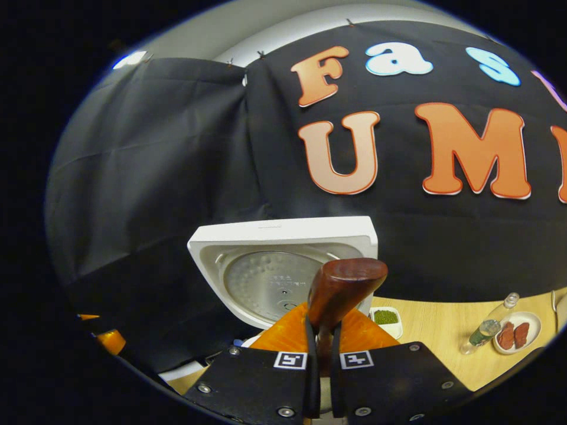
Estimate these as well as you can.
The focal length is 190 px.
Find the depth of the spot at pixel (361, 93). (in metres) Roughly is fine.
0.47 m

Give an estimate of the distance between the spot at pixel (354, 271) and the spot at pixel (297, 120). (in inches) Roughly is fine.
29 in

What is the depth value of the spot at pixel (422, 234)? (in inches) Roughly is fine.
17 in

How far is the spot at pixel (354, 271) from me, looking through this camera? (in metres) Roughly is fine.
0.07 m

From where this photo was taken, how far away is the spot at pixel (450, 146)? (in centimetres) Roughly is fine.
33 cm

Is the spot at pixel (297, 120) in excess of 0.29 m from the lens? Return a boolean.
true

